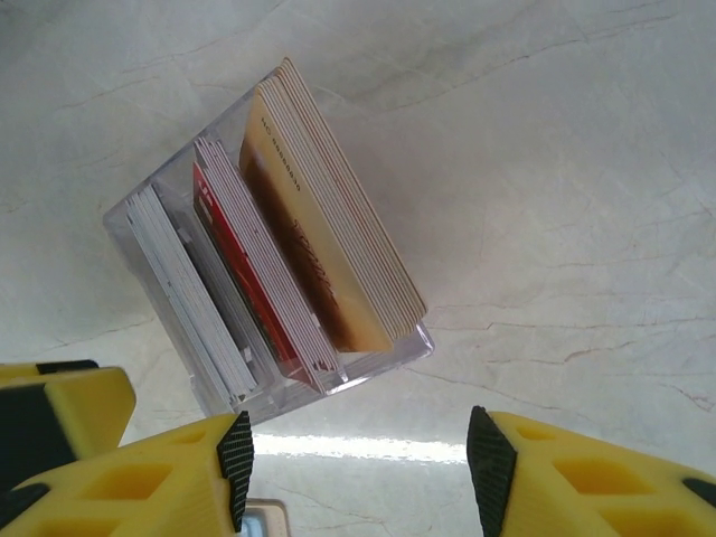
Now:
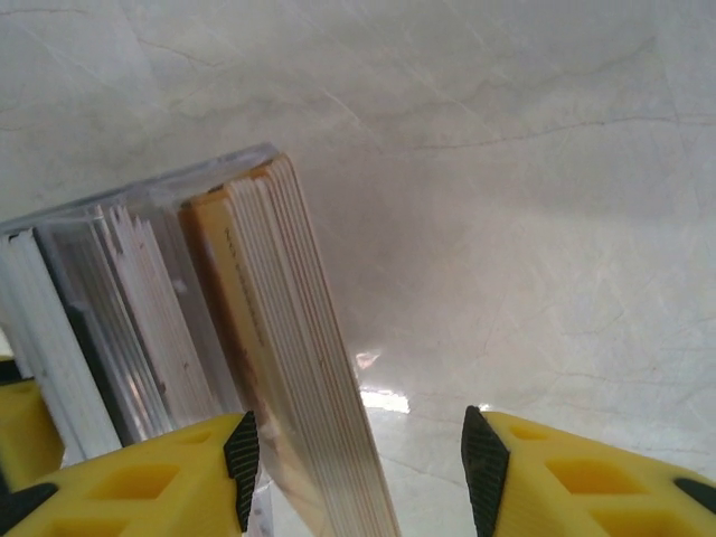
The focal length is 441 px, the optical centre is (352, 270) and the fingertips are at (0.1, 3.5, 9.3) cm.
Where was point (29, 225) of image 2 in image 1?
[148, 182]
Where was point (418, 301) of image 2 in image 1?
[418, 227]
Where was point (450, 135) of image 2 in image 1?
[413, 94]
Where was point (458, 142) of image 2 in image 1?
[420, 98]
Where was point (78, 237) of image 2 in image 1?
[178, 184]
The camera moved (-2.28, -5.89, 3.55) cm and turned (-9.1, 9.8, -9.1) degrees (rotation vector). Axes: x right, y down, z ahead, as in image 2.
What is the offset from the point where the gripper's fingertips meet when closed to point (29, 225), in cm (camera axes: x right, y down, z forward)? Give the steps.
In image 1: (148, 182)
Lens distortion: small
With the camera's turn undone = (148, 182) rotated by (9.1, -9.8, 9.1) degrees = (59, 49)
Parallax in y = 49 − 225 = -176 px
Pixels from centre = 49 − 270 = -221 px
Depth = (focal length × move down − pixels from centre × move ahead) / parallax = (441 × (-5.89) − (-221) × 3.55) / (-176) = (-2597.49 − (-784.55)) / (-176) = -1812.94 / (-176) = 10.3 cm
Right of the camera = (x − centre x) × depth / focal length = (29 − 352) × 10.3 / 441 = -7.5 cm
Down from the camera = (y − centre y) × depth / focal length = (225 − 270) × 10.3 / 441 = -1.1 cm
Offset = (right, down, depth) − fingertips = (-7.5, -1.1, 10.3) − (0.1, 3.5, 9.3) = (-7.6, -4.6, 1.0) cm
Would the fingertips close on that exact spot? no
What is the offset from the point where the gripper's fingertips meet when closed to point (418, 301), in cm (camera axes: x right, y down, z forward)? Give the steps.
In image 1: (418, 227)
Lens distortion: small
With the camera's turn undone = (418, 227) rotated by (9.1, -9.8, 9.1) degrees = (355, 161)
Parallax in y = 161 − 301 = -140 px
Pixels from centre = 161 − 270 = -109 px
Depth = (focal length × move down − pixels from centre × move ahead) / parallax = (441 × (-5.89) − (-109) × 3.55) / (-140) = (-2597.49 − (-386.95)) / (-140) = -2210.54 / (-140) = 15.8 cm
Right of the camera = (x − centre x) × depth / focal length = (418 − 352) × 15.8 / 441 = 2.4 cm
Down from the camera = (y − centre y) × depth / focal length = (301 − 270) × 15.8 / 441 = 1.1 cm
Offset = (right, down, depth) − fingertips = (2.4, 1.1, 15.8) − (0.1, 3.5, 9.3) = (2.3, -2.4, 6.5) cm
Would the fingertips close on that exact spot? no
